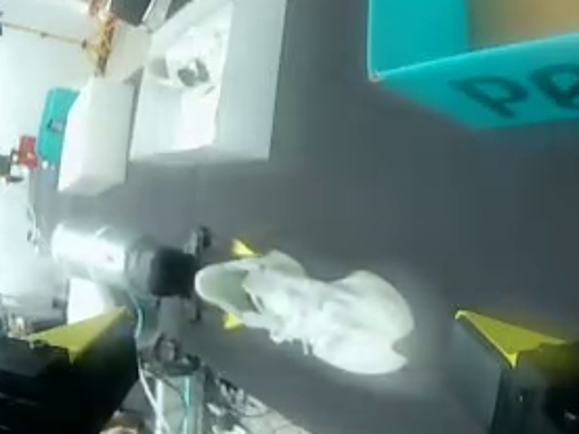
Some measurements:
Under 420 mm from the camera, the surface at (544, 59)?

Yes

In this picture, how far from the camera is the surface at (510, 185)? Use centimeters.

About 36.8 cm

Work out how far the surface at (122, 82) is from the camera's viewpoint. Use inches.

About 49.2 in

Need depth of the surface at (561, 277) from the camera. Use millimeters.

About 324 mm

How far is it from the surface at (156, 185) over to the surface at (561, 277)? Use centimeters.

About 89.9 cm

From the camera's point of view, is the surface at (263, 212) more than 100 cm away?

No

